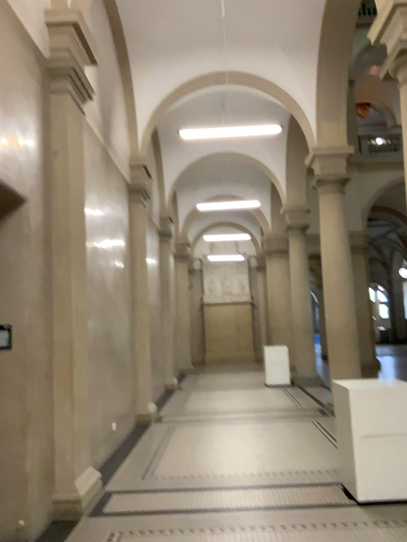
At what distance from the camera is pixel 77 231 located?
4886mm

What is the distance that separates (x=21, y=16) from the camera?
4128 millimetres

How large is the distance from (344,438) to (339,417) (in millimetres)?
182

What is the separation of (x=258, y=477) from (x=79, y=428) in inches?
69.9

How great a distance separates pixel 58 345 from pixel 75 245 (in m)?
0.97

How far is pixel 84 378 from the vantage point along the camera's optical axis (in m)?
4.89

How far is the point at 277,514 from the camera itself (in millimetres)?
4039

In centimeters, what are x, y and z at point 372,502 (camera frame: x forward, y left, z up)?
(419, -143, -197)

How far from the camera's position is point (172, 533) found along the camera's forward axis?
3.81 meters

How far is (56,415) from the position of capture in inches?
177

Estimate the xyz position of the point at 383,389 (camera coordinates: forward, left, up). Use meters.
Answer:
(4.41, -1.61, -1.06)

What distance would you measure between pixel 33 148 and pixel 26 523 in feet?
10.1

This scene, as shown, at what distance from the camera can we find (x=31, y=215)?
420 centimetres

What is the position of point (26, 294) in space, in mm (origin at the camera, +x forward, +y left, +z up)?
(4107, 1455, -193)

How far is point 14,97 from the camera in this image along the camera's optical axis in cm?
399

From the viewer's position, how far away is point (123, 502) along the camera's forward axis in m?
4.39

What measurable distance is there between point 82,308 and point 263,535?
8.49 ft

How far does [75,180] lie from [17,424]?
2.35 metres
